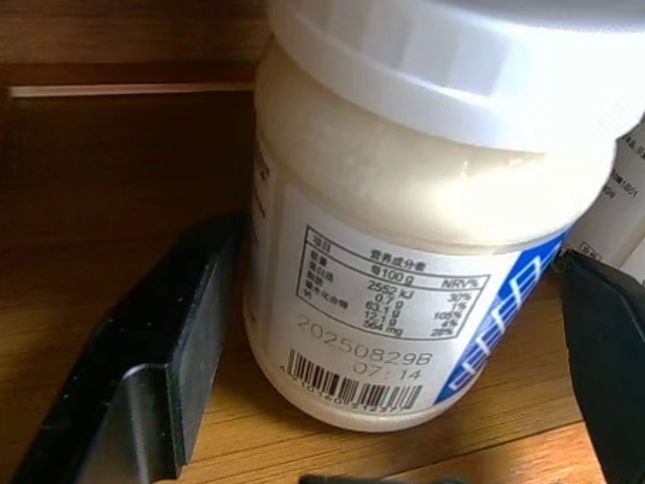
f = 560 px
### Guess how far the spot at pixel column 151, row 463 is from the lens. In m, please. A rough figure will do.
0.08 meters

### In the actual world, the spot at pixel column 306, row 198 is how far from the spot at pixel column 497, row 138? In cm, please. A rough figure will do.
3 centimeters

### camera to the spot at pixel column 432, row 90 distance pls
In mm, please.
61 millimeters

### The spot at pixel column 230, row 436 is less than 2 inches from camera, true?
no

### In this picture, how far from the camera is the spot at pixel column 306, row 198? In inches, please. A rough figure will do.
3 inches

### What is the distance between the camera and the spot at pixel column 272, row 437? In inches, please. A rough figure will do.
5 inches

